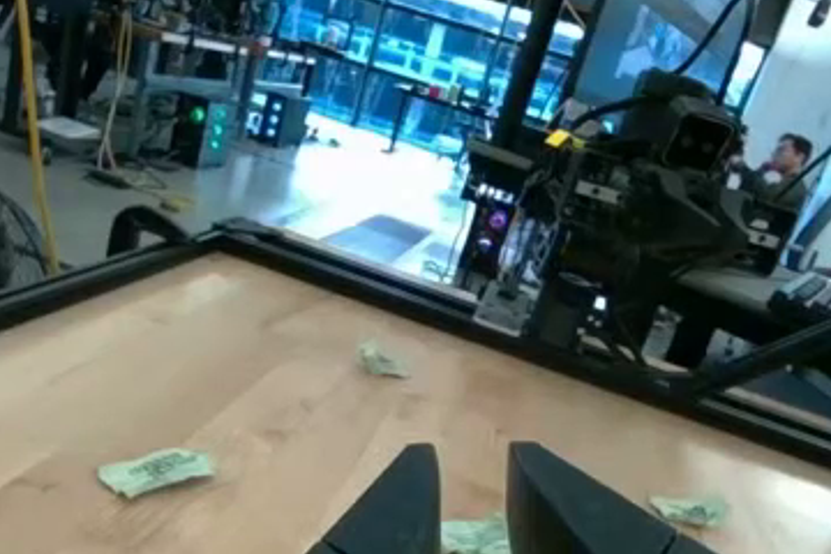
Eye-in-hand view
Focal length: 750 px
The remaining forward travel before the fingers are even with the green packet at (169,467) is 0.257 meters.
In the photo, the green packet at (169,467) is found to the left of the gripper.
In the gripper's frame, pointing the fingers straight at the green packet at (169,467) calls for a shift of 0.134 meters to the left and 0.148 meters down.
